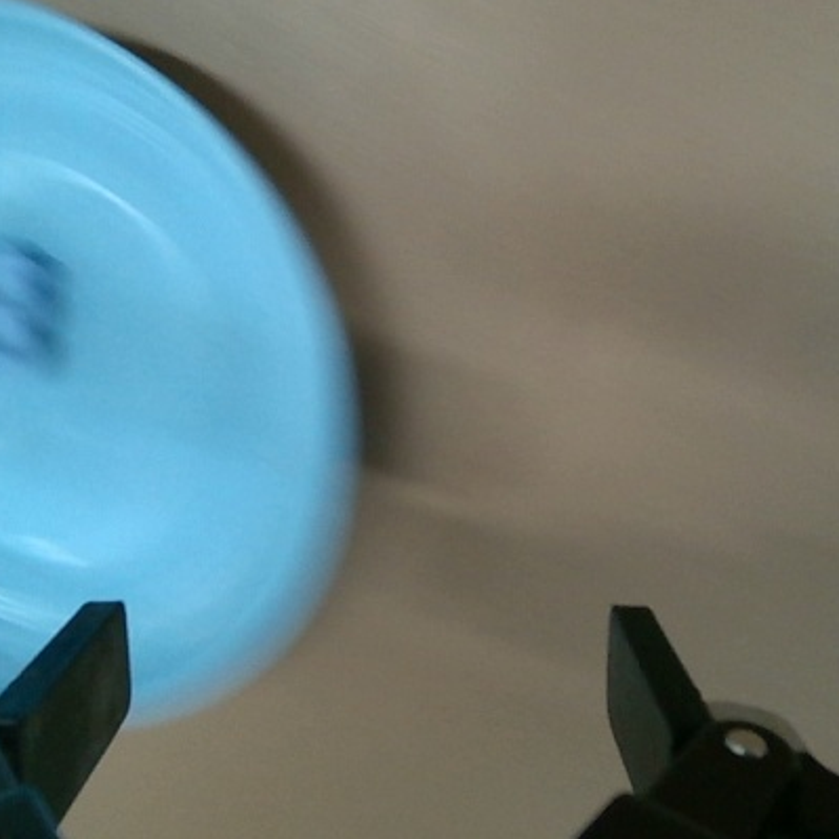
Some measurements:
Prompt: distance gripper fingertips→the blue plate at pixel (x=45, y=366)?
A) 2.3 inches
B) 22.0 inches
C) 4.8 inches
D) 10.3 inches
Response: C

